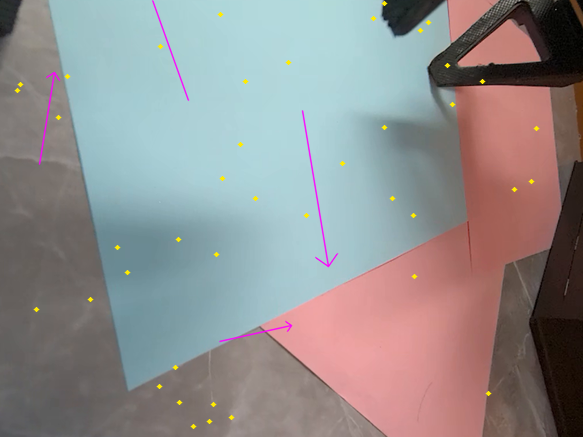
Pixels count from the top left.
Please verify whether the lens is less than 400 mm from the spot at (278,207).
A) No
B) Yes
B
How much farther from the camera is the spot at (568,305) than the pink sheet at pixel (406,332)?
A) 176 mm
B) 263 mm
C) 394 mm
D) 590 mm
A
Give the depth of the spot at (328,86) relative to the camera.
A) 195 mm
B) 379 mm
A
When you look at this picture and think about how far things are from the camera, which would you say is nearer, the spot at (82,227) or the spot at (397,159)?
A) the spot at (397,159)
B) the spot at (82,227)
B
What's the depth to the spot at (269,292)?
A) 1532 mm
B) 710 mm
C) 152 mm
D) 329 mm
C
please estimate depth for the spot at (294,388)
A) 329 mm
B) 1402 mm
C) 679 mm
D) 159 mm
D
